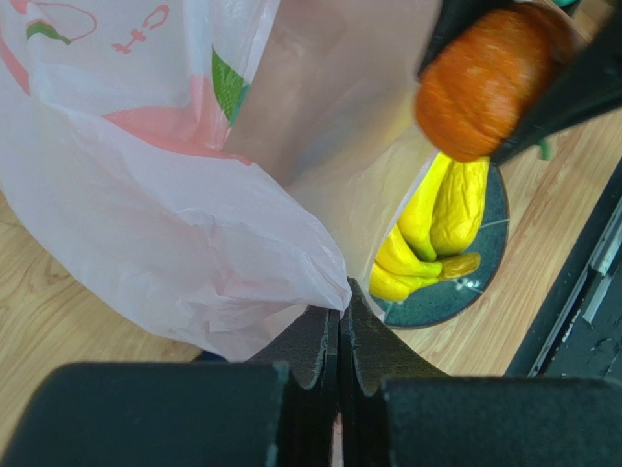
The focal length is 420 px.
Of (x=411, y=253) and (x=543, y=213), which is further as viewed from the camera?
(x=543, y=213)

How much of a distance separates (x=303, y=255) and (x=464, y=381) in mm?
85

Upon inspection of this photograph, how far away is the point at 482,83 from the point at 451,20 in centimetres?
3.2

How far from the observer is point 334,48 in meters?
0.400

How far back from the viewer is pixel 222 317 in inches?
5.98

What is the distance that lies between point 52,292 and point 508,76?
13.35 inches

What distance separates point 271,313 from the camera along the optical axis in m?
0.137

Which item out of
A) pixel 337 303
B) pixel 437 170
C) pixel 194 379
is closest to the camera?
pixel 194 379

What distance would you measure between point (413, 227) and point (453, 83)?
15.0 centimetres

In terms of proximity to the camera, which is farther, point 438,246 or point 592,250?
point 592,250

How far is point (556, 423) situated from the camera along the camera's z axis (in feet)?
0.100

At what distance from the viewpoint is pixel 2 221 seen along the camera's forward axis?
32.9cm

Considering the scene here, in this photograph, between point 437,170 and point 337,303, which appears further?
point 437,170

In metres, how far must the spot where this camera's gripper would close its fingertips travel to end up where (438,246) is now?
0.228

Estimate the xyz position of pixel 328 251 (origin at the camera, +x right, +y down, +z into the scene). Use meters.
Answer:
(0.005, 0.005, 0.119)

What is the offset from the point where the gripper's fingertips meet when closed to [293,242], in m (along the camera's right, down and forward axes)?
(-0.015, -0.018, -0.030)

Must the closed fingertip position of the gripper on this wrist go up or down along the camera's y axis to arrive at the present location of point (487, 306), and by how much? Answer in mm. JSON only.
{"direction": "down", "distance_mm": 51}

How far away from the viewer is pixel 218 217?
127 mm

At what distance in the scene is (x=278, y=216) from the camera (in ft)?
0.406

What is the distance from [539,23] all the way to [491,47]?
2.1 centimetres

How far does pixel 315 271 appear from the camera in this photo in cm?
11.7

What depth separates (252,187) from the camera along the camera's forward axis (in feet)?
0.428

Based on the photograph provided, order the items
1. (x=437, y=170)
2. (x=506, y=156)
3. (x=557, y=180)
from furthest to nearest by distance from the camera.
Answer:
(x=557, y=180), (x=437, y=170), (x=506, y=156)

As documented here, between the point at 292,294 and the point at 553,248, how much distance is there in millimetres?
398

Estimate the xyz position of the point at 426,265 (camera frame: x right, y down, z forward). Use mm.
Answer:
(92, 25, 326)

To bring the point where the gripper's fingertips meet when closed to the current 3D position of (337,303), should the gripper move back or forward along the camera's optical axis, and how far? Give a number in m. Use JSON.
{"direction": "back", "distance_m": 0.032}

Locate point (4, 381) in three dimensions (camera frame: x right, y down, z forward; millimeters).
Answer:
(-221, 107, 317)
